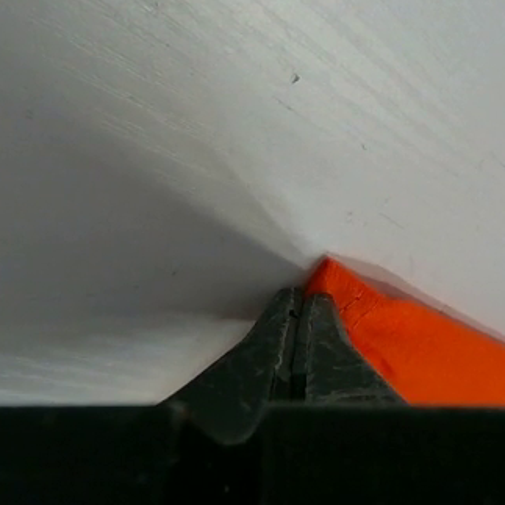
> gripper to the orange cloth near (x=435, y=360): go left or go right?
Right, as far as I can tell.
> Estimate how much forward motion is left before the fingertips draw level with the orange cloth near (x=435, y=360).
About 1.8 centimeters.
